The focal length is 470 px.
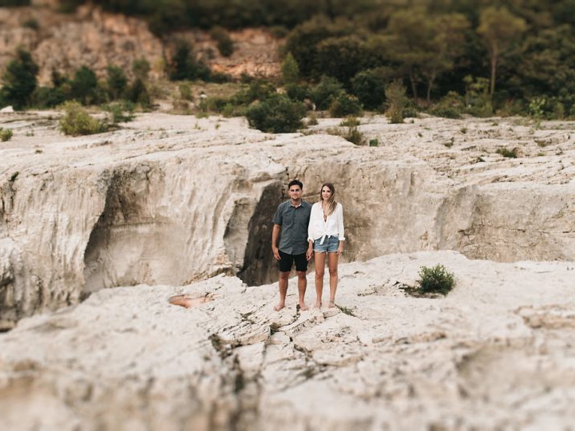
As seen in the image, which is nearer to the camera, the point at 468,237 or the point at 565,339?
the point at 565,339

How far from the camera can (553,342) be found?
3.84m

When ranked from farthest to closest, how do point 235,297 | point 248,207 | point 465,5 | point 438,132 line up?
point 465,5
point 438,132
point 248,207
point 235,297

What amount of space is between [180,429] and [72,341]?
1.40m

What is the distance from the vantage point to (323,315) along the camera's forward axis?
512 centimetres

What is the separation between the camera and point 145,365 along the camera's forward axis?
12.0ft

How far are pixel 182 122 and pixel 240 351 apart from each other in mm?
8808

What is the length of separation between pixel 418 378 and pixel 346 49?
2321 centimetres

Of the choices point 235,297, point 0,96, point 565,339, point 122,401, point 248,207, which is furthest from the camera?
point 0,96

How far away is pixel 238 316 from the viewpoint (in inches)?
201

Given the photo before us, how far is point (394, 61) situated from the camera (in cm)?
2449

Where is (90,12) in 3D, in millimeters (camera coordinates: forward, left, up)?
(34667, 14441, 14924)

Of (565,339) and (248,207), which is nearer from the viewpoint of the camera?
(565,339)

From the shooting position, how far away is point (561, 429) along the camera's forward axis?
114 inches

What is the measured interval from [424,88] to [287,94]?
37.3 ft

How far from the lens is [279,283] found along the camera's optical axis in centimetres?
534

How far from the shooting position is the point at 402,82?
2097 cm

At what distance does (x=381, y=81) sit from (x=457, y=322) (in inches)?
671

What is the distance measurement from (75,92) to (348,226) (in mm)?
15799

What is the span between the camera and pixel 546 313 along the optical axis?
13.9 feet

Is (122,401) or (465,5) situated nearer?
(122,401)

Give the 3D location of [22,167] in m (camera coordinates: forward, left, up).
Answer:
(7.10, 3.96, 0.72)

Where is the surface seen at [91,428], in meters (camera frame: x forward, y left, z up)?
(3.16, 1.31, -1.42)
